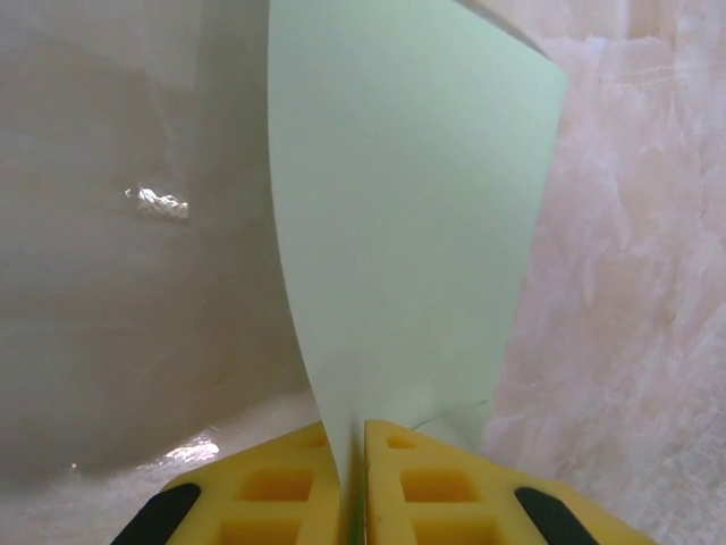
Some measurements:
* **the thin pale mint-green paper sheet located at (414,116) sideways distance from gripper:** right: 0.5 in
* **remaining stroke from the jaw tips to the thin pale mint-green paper sheet:** 1.5 in
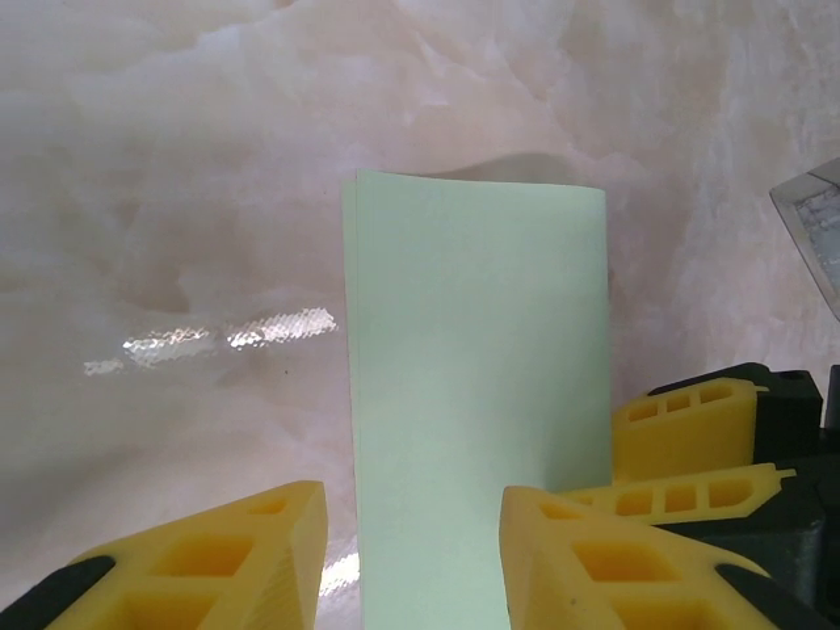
* **the paper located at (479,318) sideways distance from gripper:** right: 0.7 in
* **remaining stroke from the jaw tips to the paper:** 2.4 in
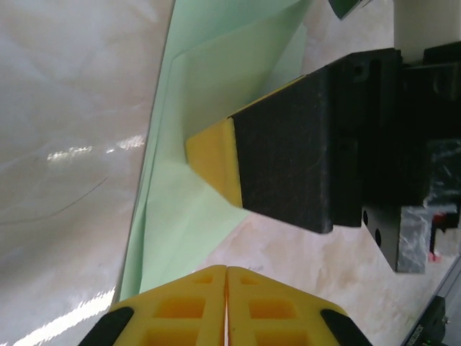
* **the thin curved scratch located at (47,216) sideways distance from gripper:** left: 2.6 in
* **remaining stroke from the jaw tips to the thin curved scratch located at (47,216):** 0.6 in
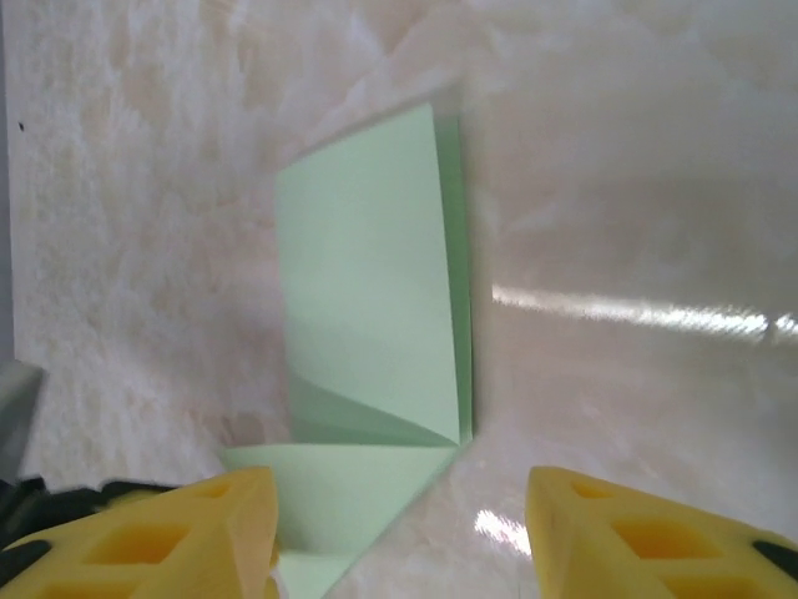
* **the paper located at (372,237) sideways distance from gripper:** left: 0.4 in
* **remaining stroke from the jaw tips to the paper located at (372,237):** 3.9 in
